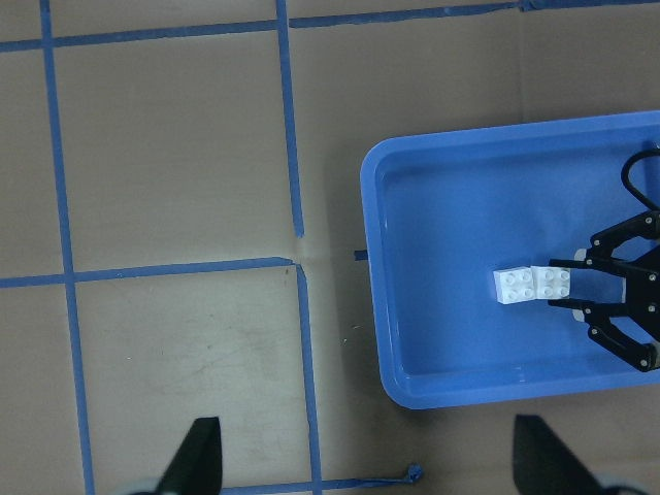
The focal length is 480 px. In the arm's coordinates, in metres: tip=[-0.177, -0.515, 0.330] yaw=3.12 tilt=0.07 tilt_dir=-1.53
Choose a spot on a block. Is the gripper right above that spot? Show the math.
Block: pixel (514, 283)
Where the gripper would land: (346, 292)
Gap right in the picture ≈ 0.167 m
Gap up in the picture ≈ 0.011 m
Picture right, in the arm's axes = (cos(yaw), sin(yaw)) = (cos(3.12), sin(3.12)) = (-1.000, 0.022)
Picture up, in the arm's axes = (-sin(yaw), cos(yaw)) = (-0.022, -1.000)
Move = gap right × picture right + gap up × picture up = 0.167 × (-1.000, 0.022) + 0.011 × (-0.022, -1.000) = (-0.167, -0.007) m
New position = tip + move = (-0.177, -0.515) + (-0.167, -0.007) = (-0.344, -0.522) m
Length of the move = √((-0.167)² + (-0.007)²) = 0.167 m
Lined up (within 0.02 m)? 0.167 ≥ 0.02, so no
